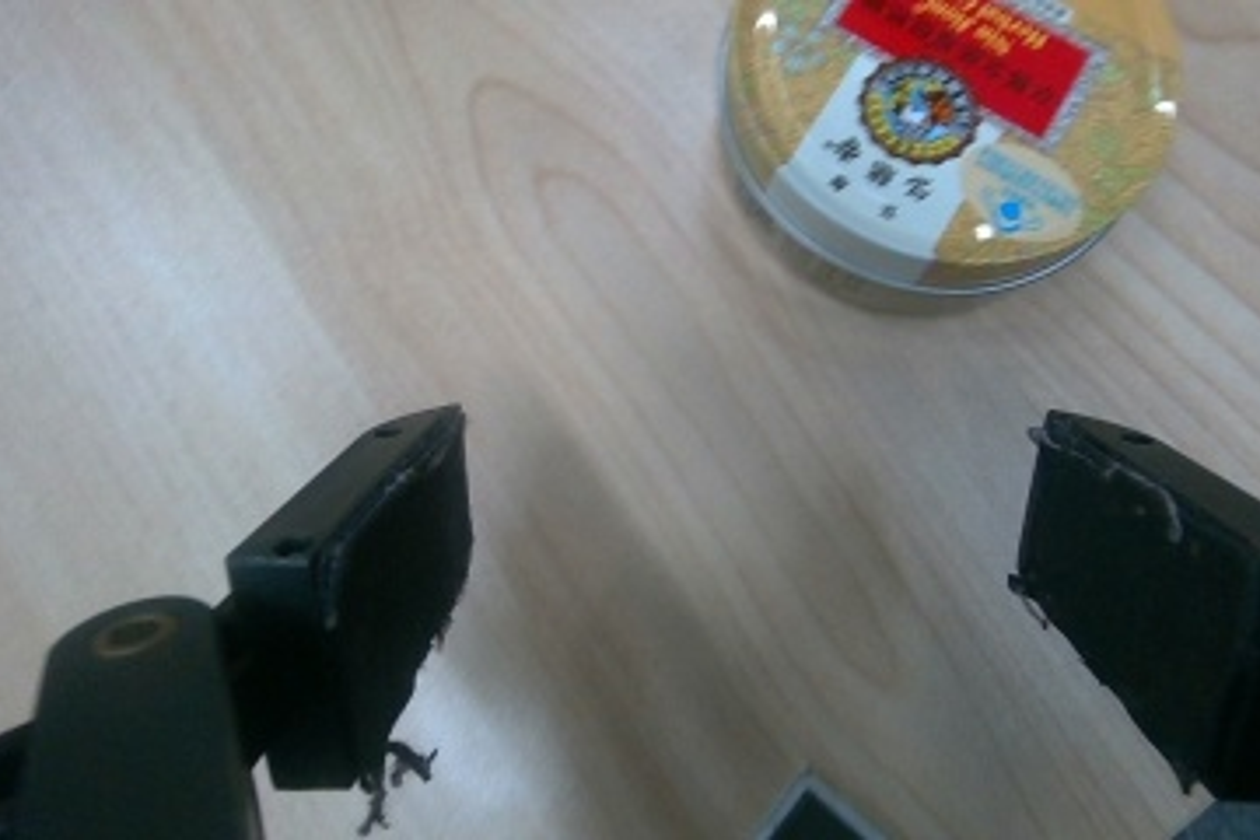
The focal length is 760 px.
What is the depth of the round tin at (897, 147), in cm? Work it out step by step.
Actual span: about 6.6 cm
Edge pixels: (729, 147), (1167, 147)
Apparent span = 1167 - 729 = 438 px
Depth = focal length * actual span / apparent span = 760 * 6.6 / 438 = 11.5 cm
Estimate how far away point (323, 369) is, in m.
0.127
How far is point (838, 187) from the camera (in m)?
0.111
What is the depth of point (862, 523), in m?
0.125
